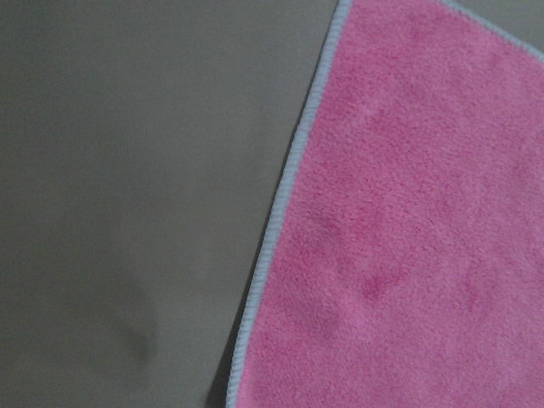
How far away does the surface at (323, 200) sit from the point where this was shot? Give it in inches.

Approx. 7.4 inches

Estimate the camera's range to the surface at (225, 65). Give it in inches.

Approx. 6.9 inches

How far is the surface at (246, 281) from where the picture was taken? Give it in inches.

Approx. 7.1 inches

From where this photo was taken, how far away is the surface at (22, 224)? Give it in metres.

Approx. 0.154 metres

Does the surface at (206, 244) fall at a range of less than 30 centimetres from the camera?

Yep

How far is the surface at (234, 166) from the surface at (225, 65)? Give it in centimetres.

Approx. 4.5 centimetres

